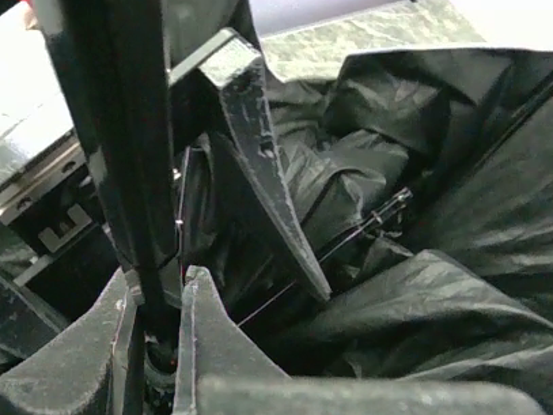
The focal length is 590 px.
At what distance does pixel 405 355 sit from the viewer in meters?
0.260

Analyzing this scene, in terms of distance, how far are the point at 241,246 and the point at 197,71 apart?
0.394ft

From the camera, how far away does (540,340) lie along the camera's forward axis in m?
0.251

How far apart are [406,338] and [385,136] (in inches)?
5.27

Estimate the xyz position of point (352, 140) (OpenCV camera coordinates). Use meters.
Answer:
(0.042, -0.039, 0.351)

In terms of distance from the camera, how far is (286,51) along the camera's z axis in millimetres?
753

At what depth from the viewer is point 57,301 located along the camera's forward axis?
0.668ft

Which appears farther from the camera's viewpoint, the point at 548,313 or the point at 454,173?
the point at 454,173

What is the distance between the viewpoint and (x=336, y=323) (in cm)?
26.9

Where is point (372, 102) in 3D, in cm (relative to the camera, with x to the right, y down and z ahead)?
(5.5, -6.1, 35.6)

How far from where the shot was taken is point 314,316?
0.281m

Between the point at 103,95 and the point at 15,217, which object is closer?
the point at 103,95

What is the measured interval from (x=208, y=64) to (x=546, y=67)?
0.210m

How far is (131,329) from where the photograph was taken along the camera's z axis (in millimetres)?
96

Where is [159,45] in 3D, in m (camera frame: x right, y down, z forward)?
(-0.012, -0.017, 0.059)

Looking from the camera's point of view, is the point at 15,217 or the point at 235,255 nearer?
the point at 15,217

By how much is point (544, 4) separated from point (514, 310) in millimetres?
549

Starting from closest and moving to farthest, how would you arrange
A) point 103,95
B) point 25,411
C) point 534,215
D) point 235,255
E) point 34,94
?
1. point 25,411
2. point 103,95
3. point 34,94
4. point 235,255
5. point 534,215

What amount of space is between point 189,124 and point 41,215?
0.072 metres

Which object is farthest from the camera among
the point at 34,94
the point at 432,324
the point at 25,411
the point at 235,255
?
the point at 235,255

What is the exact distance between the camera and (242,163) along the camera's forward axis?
22.6 cm

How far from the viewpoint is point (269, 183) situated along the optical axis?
9.29 inches

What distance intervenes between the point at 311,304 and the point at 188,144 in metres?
0.101
